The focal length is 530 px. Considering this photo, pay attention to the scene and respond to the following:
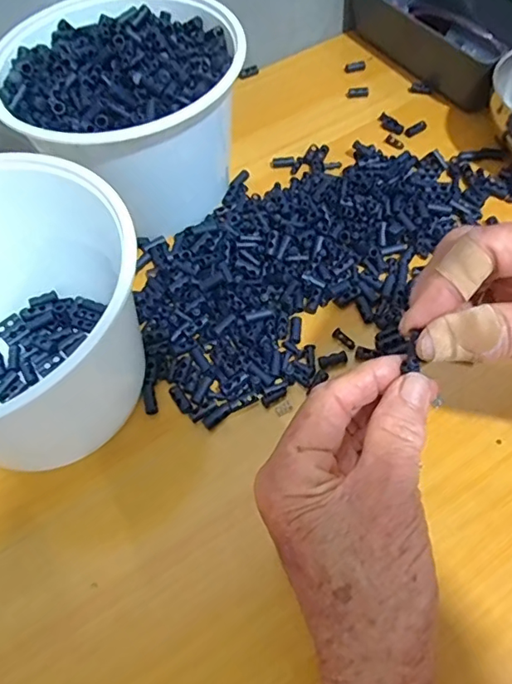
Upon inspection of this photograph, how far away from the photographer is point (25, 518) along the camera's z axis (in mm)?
308

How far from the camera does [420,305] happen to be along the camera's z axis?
222mm

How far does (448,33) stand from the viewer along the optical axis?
0.506m

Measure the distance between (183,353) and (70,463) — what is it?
9.5cm

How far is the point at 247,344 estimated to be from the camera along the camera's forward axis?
346mm

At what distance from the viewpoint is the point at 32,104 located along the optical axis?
330 millimetres

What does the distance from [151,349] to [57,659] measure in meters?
0.175

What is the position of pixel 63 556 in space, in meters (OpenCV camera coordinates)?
(-0.105, 0.118, 0.297)

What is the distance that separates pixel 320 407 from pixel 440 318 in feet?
0.203

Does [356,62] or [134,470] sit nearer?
[134,470]

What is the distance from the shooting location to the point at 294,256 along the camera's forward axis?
0.377m

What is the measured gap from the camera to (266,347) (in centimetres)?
34.6

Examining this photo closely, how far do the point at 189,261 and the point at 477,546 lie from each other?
25.2 cm

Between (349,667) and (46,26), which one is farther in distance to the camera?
(46,26)

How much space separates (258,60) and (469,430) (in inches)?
15.67

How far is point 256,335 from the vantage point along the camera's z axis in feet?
1.143

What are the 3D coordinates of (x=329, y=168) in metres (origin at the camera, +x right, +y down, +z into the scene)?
(0.061, -0.144, 0.434)

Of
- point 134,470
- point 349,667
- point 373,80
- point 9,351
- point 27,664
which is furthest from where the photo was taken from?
point 373,80

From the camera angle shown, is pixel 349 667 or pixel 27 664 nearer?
pixel 349 667

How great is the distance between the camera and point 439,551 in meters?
0.282

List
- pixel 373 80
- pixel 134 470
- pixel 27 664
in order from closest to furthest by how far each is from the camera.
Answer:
pixel 27 664 < pixel 134 470 < pixel 373 80

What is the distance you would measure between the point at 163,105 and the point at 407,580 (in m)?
0.300

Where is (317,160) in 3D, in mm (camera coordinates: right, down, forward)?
(51, -151, 437)
